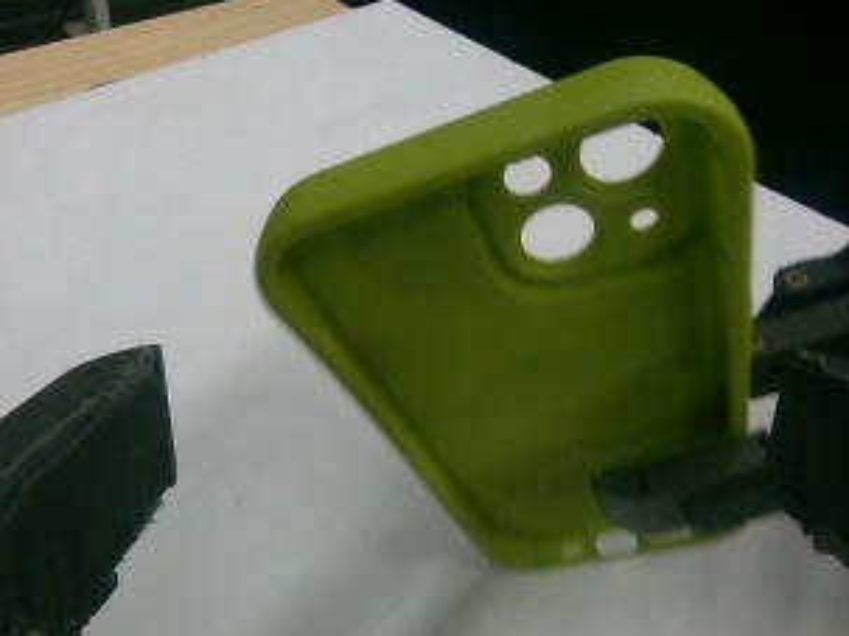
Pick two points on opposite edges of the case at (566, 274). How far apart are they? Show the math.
Physical span ≈ 7.9 cm
Opposite edges: (379, 424), (747, 130)
Apparent span = √((747 − 379)² + (424 − 130)²) = 471 px
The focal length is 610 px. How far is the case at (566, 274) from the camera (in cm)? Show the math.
Depth = focal length × physical span ÷ apparent span = 610 × 7.9 ÷ 471 = 10.2 cm
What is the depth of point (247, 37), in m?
0.459
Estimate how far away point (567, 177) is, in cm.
9.4
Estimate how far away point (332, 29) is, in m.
0.445
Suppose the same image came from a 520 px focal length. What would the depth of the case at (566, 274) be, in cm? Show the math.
Depth = focal length × physical span ÷ apparent span = 520 × 7.9 ÷ 471 = 8.7 cm
